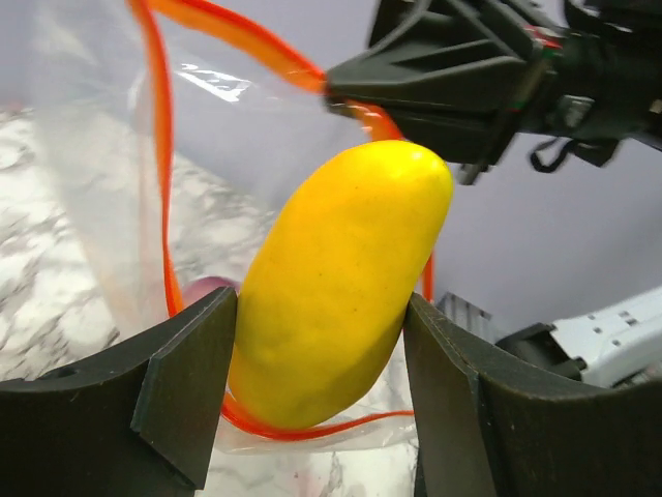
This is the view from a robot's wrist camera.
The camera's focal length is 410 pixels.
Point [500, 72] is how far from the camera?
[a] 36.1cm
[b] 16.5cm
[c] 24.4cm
b

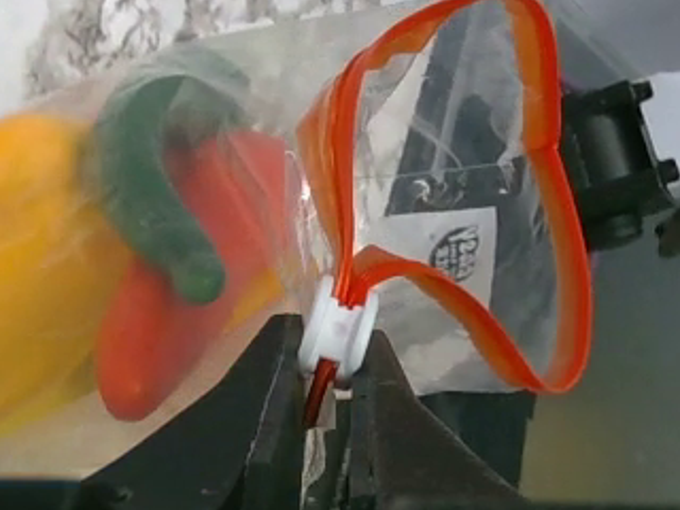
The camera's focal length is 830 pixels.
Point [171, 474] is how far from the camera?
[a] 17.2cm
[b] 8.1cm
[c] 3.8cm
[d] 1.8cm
b

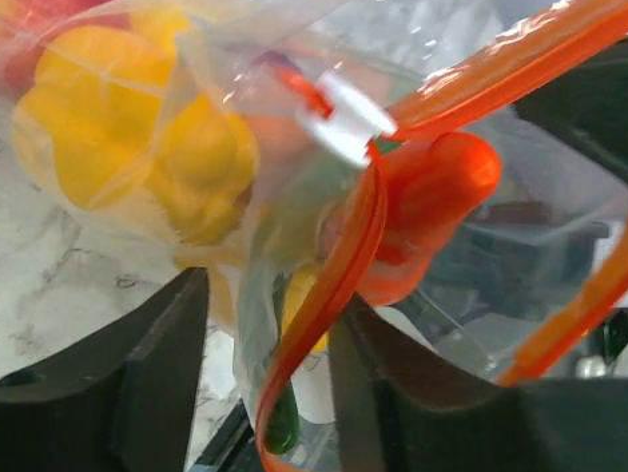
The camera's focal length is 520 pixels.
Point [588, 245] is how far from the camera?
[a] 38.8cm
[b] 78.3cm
a

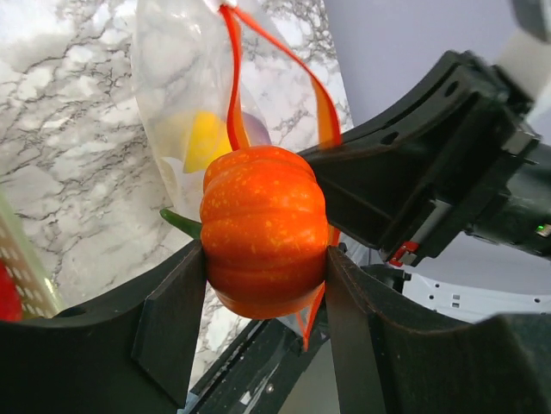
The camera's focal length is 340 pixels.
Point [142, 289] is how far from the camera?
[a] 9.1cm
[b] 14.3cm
a

